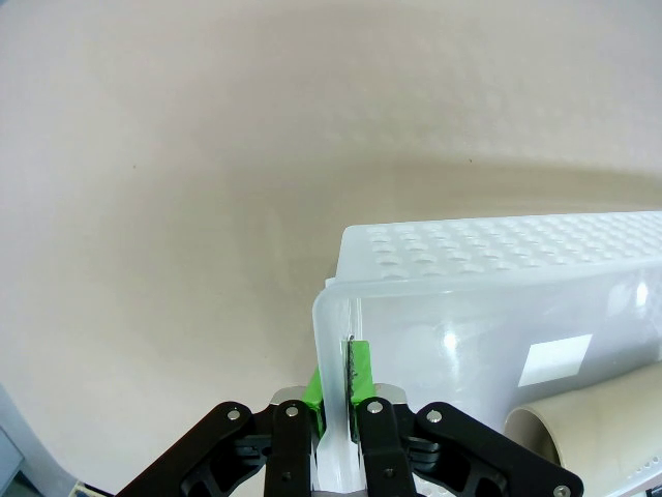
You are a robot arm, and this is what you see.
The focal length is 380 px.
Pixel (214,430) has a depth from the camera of 9.3 centimeters.
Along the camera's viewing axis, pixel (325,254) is 20.3 centimeters out.
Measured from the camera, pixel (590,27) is 13.5 centimeters away.
